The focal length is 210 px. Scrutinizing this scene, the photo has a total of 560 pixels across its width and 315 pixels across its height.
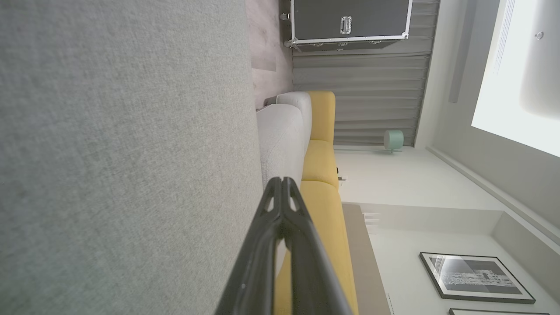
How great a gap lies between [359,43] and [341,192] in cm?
167.1

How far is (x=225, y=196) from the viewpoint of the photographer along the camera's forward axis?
0.231m

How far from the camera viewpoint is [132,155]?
118 mm

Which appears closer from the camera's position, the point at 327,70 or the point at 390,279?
the point at 390,279

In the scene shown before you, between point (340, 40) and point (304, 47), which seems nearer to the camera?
point (340, 40)

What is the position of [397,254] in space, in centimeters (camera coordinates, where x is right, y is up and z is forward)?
(97.7, -72.5, 173.7)

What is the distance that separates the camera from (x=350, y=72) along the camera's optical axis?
323.4 cm

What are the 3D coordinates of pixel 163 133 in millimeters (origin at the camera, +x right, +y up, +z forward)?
(-76, 22, 140)

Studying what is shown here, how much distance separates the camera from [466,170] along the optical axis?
98.22 inches

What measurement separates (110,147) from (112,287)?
0.240ft

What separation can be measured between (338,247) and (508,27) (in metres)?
2.975

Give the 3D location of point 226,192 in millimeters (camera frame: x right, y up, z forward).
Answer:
(-58, -29, 235)

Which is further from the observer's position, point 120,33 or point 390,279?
point 390,279

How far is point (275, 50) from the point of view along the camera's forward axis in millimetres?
2090

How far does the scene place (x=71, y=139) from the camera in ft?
0.290

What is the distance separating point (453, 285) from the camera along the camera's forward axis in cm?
143.4

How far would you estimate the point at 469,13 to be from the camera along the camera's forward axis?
8.418 feet

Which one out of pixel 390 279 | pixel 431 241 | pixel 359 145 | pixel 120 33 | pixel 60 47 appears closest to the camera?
pixel 60 47

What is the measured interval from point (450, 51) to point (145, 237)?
4.069 metres

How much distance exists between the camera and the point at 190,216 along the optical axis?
6.75 inches

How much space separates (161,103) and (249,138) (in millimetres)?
180

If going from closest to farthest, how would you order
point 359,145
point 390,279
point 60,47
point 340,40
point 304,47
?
point 60,47 → point 390,279 → point 340,40 → point 304,47 → point 359,145

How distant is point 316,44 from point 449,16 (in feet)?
6.643
